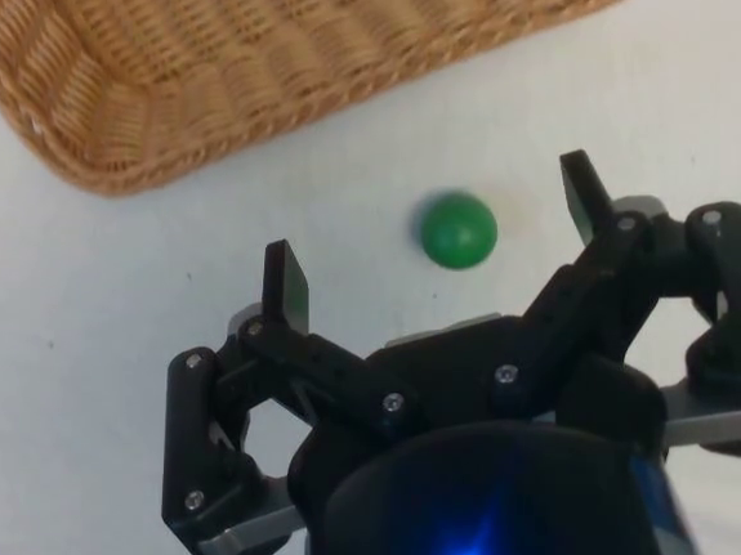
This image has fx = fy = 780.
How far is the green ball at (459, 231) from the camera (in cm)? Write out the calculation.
True size ≈ 4.1 cm
Opposite edges: (459, 193), (459, 268)
Size in the image = 268 - 193 = 75 px
Distance = focal length · true size / size in the image = 780 · 4.1 / 75 = 42.6 cm
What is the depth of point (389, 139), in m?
0.432
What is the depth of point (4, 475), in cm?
60.5
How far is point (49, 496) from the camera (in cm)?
62.0
